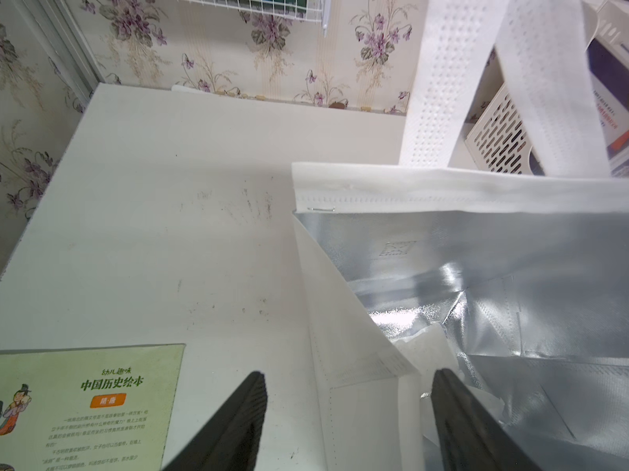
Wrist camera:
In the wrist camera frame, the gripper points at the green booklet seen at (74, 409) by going down.
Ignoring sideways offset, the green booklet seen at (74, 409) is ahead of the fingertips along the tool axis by 9.8 centimetres.
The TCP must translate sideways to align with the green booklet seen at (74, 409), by 27.7 centimetres left.
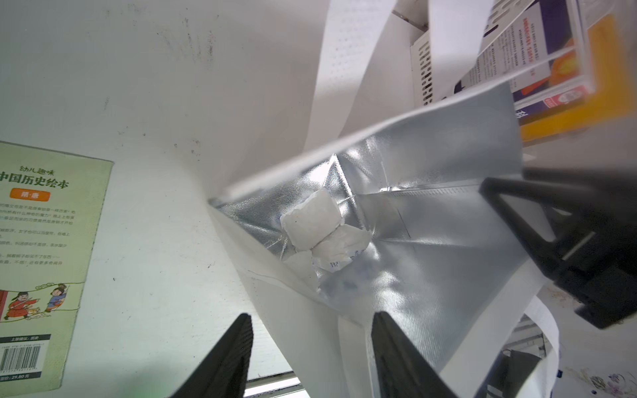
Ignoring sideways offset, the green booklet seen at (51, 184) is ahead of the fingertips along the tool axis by 16.5 centimetres.
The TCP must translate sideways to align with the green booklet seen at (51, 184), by 29.3 centimetres left.
